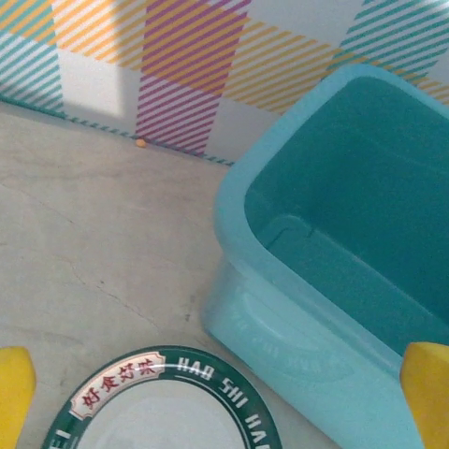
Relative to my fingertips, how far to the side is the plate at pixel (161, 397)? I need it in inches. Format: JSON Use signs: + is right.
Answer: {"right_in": -1.7}
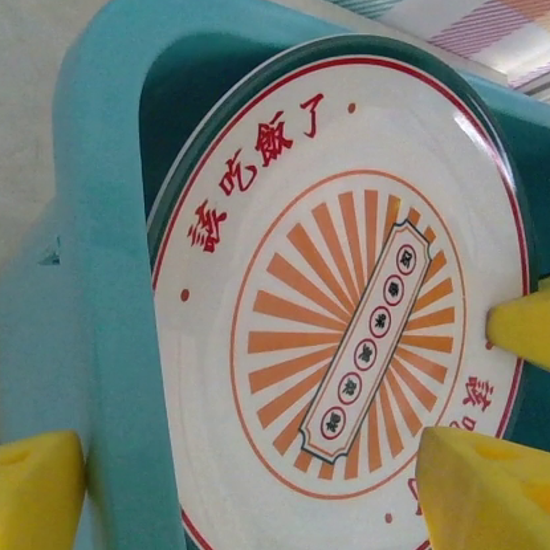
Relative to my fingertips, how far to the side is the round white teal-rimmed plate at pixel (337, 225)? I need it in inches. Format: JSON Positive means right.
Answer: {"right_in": 1.1}
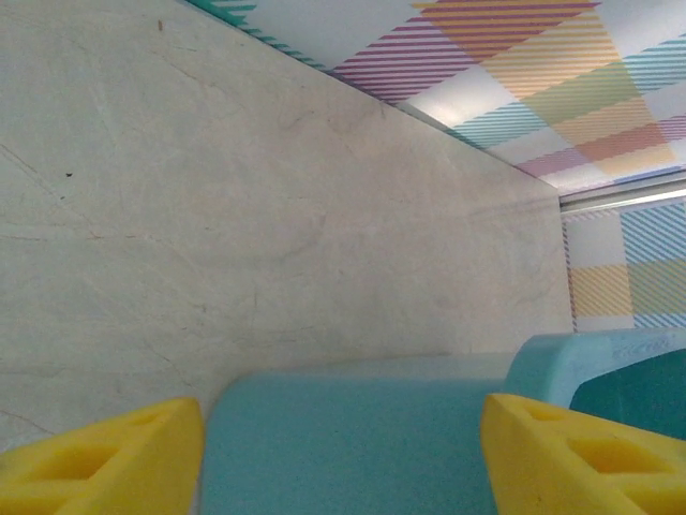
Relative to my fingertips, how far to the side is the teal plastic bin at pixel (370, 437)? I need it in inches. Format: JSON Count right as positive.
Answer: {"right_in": 0.5}
